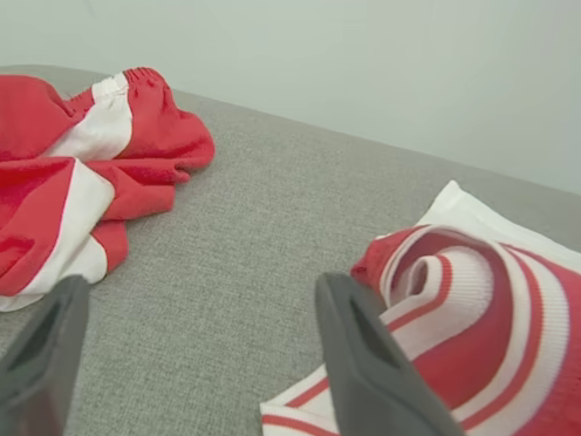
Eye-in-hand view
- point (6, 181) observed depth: 23.7 centimetres
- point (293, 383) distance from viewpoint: 21.6 centimetres
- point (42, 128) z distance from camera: 26.3 centimetres
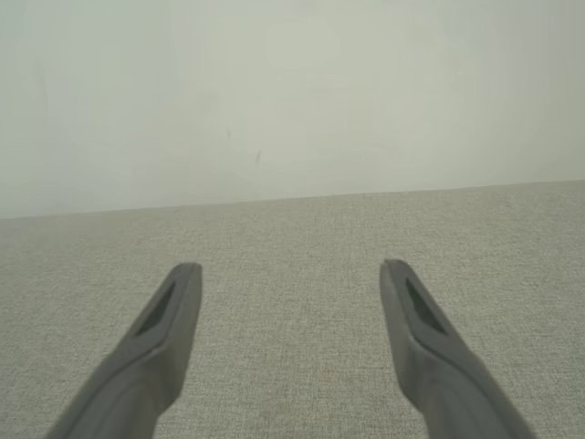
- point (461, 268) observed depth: 29.6 centimetres
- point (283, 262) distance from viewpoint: 32.8 centimetres
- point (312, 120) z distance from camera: 58.3 centimetres
